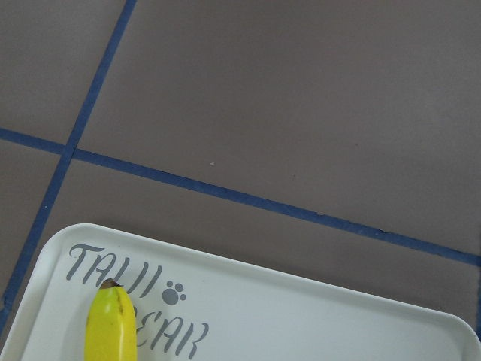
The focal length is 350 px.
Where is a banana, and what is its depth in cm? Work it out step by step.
Pixel: (110, 338)
Edge pixels: (87, 319), (134, 319)
Span in the image = 134 - 87 = 47 px
Real span ≈ 3.4 cm
Depth = focal length * real span / span in the image = 350 * 3.4 / 47 = 25.3 cm
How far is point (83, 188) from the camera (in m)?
0.310
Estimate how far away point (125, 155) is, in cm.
32.1
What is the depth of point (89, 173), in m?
0.314
